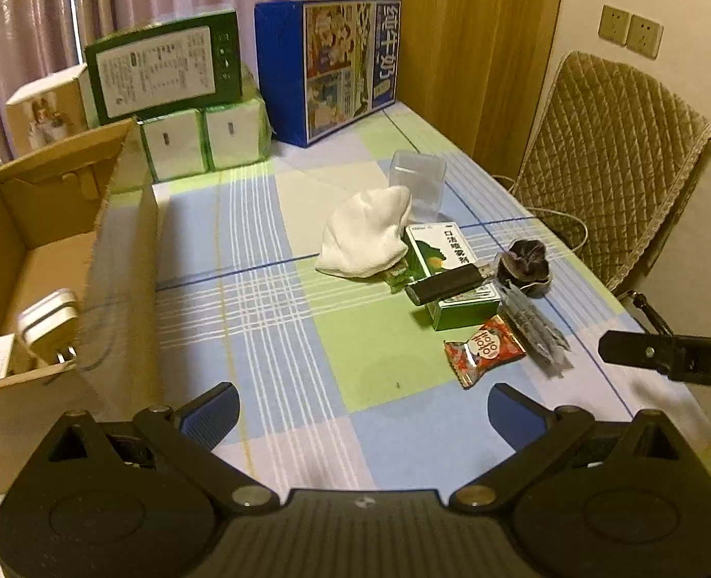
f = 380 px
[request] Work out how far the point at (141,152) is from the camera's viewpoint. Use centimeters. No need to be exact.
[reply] 36 centimeters
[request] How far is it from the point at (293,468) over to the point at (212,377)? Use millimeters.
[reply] 100 millimeters
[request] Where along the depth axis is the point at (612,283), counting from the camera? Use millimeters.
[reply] 716 millimeters
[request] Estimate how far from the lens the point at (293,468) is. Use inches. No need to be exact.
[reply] 9 inches
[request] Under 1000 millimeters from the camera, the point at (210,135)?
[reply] yes
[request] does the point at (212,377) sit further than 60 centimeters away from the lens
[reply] no
